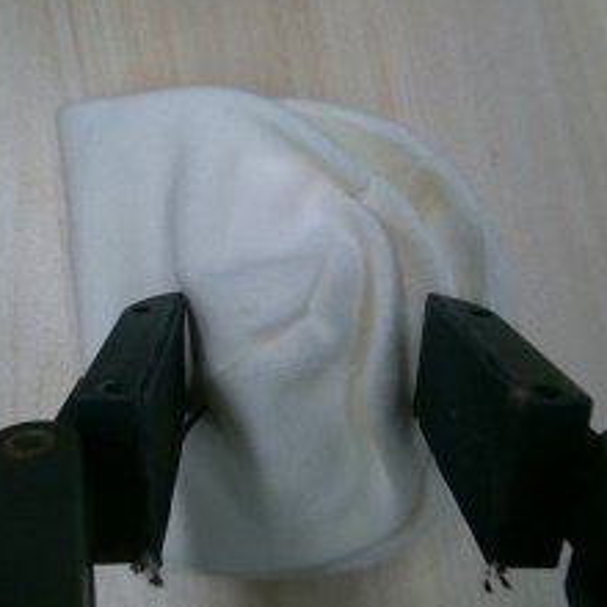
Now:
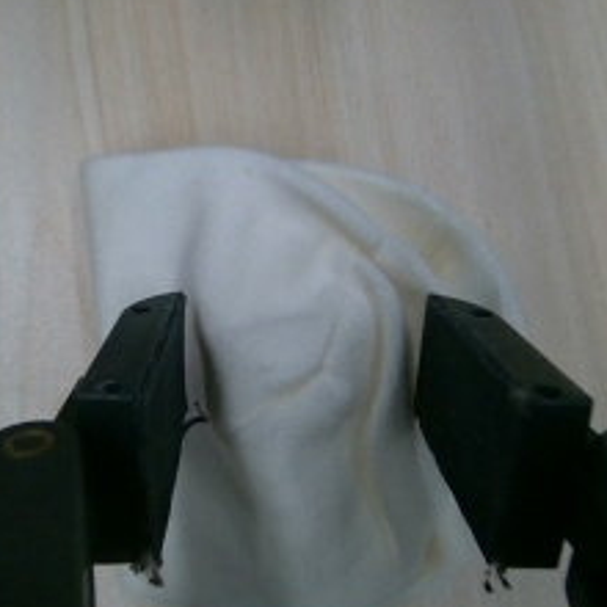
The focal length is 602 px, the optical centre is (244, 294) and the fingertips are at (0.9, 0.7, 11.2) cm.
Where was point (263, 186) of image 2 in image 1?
[245, 126]
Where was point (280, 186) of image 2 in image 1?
[262, 126]
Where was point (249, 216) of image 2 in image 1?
[231, 159]
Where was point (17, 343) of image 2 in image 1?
[8, 307]
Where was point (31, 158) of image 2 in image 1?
[13, 115]
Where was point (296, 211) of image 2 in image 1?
[280, 152]
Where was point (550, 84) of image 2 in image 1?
out of view
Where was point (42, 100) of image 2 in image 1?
[22, 56]
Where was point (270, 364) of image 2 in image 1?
[253, 306]
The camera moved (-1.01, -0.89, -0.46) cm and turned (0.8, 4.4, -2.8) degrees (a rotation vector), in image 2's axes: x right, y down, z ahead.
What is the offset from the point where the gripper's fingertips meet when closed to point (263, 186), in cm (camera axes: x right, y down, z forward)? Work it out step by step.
Same point in image 1: (245, 126)
Lens distortion: small
Without the rotation = (245, 126) rotated by (-0.8, -4.4, 2.8) degrees = (207, 134)
Disparity in x = 207 − 263 = -56 px
Pixels from centre = 207 − 244 = -37 px
Depth = (focal length × move right − pixels from centre × move ahead) / disparity = (602 × (-1.01) − (-37) × (-0.46)) / (-56) = (-608.02 − 17.02) / (-56) = -625.04 / (-56) = 11.2 cm
Right of the camera = (x − centre x) × depth / focal length = (263 − 244) × 11.2 / 602 = 0.4 cm
Down from the camera = (y − centre y) × depth / focal length = (186 − 294) × 11.2 / 602 = -2.0 cm
Offset = (right, down, depth) − fingertips = (0.4, -2.0, 11.2) − (0.9, 0.7, 11.2) = (-0.5, -2.7, 0.0) cm
Is that point where the fingertips would close? no
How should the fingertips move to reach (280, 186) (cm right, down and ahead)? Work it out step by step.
Same point in image 1: (262, 126)
Lens distortion: small
Without the rotation = (262, 126) rotated by (-0.8, -4.4, 2.8) degrees = (224, 135)
Disparity in x = 224 − 280 = -56 px
Pixels from centre = 224 − 244 = -20 px
Depth = (focal length × move right − pixels from centre × move ahead) / disparity = (602 × (-1.01) − (-20) × (-0.46)) / (-56) = (-608.02 − 9.2) / (-56) = -617.22 / (-56) = 11.0 cm
Right of the camera = (x − centre x) × depth / focal length = (280 − 244) × 11.0 / 602 = 0.7 cm
Down from the camera = (y − centre y) × depth / focal length = (186 − 294) × 11.0 / 602 = -2.0 cm
Offset = (right, down, depth) − fingertips = (0.7, -2.0, 11.0) − (0.9, 0.7, 11.2) = (-0.2, -2.7, -0.2) cm
Is that point where the fingertips would close? no
